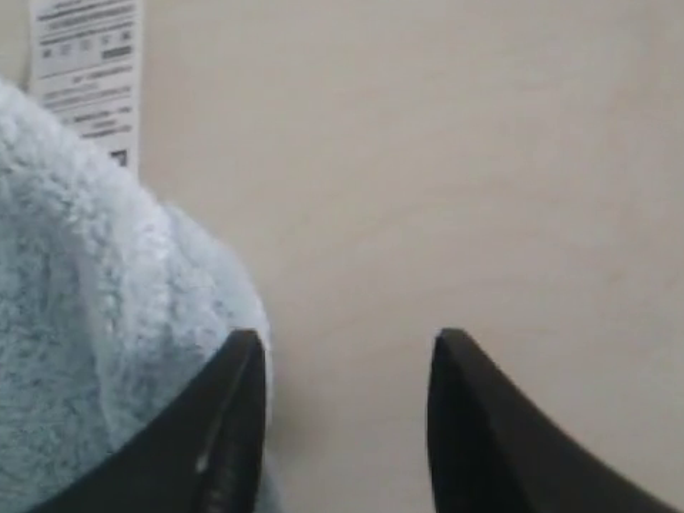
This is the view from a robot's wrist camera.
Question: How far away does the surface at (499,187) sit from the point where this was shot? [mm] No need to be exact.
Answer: Approx. 140 mm.

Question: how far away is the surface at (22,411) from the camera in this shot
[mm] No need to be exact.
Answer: Approx. 151 mm.

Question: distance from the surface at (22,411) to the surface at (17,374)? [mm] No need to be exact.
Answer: Approx. 8 mm.

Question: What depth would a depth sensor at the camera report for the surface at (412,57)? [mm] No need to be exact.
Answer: Approx. 142 mm.

